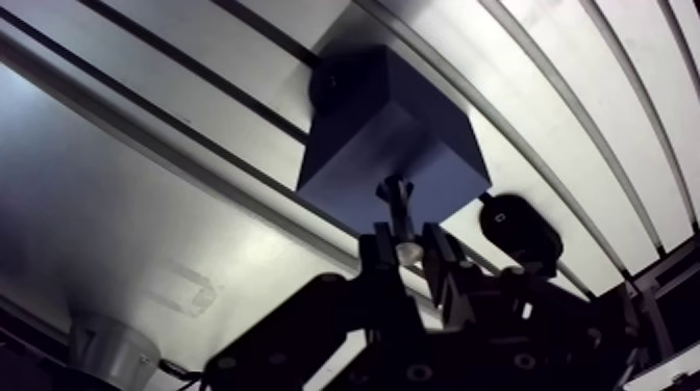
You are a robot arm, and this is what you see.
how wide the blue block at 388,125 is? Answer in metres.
roughly 0.109 metres
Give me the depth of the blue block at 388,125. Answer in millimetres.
Around 179 millimetres.
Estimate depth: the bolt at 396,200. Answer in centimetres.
It's roughly 18.7 centimetres from the lens.
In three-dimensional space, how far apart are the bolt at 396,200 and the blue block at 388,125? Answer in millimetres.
I'd say 35 millimetres.
